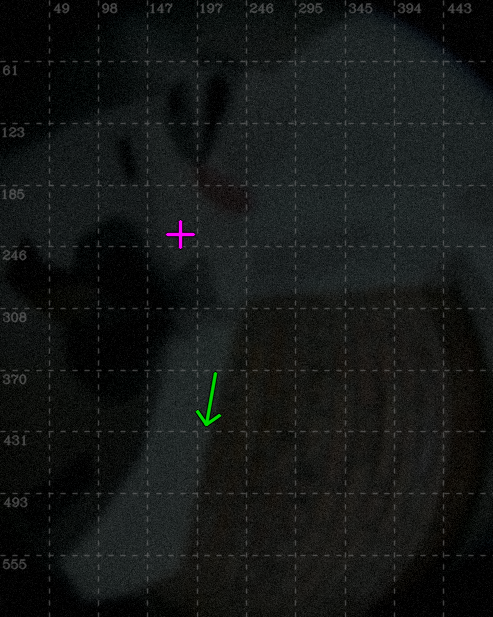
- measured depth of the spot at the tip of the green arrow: 17.1 cm.
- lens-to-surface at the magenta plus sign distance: 15.6 cm.
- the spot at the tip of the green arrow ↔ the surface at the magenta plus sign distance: 25.2 cm.
